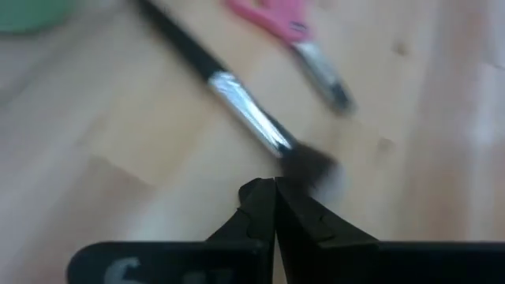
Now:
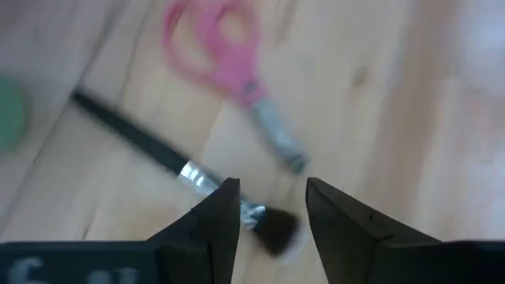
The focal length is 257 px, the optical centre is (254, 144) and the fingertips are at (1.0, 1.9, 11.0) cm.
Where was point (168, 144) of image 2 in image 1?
[208, 51]
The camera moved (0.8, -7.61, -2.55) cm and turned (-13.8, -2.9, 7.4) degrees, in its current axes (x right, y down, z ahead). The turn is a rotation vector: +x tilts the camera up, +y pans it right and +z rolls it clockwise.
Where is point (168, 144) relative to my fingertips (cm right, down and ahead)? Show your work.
Match in image 1: (208, 51)
Lens distortion: small
Without the rotation = (208, 51) rotated by (13.8, 2.9, -7.4) degrees = (199, -19)
Parallax in y = -19 − 144 = -163 px
Pixels from centre = -19 − 144 = -163 px
Depth = (focal length × move down − pixels from centre × move ahead) ÷ parallax = (257 × (-7.61) − (-163) × (-2.55)) ÷ (-163) = (-1955.77 − 415.65) ÷ (-163) = -2371.42 ÷ (-163) = 14.5 cm
Right of the camera = (x − centre x) × depth ÷ focal length = (168 − 254) × 14.5 ÷ 257 = -4.9 cm
Down from the camera = (y − centre y) × depth ÷ focal length = (144 − 144) × 14.5 ÷ 257 = 0.0 cm
From the fingertips = (right, down, depth) − fingertips = (-4.9, 0.0, 14.5) − (1.0, 1.9, 11.0) = (-5.9, -1.9, 3.5) cm
Would closing now pinch that exact spot? no
